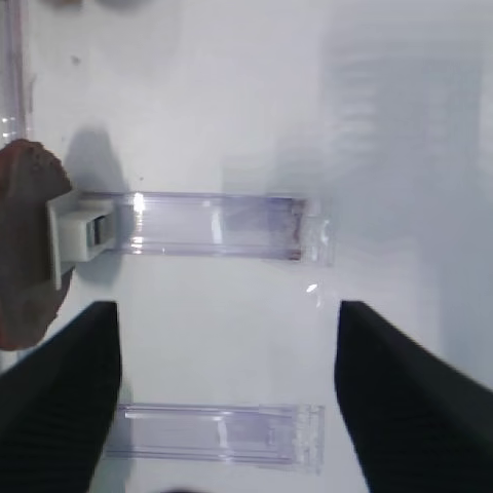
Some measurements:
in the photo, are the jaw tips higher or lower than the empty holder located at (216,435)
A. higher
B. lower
A. higher

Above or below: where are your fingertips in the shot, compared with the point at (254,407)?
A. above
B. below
A. above

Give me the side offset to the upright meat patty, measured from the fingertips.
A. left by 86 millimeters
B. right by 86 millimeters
A. left by 86 millimeters

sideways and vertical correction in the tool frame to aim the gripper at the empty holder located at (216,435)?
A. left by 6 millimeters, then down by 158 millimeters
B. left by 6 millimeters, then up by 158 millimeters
A. left by 6 millimeters, then down by 158 millimeters

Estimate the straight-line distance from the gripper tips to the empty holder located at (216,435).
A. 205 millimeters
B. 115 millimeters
A. 205 millimeters

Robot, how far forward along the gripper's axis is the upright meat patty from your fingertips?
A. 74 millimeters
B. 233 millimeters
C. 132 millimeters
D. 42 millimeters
A. 74 millimeters

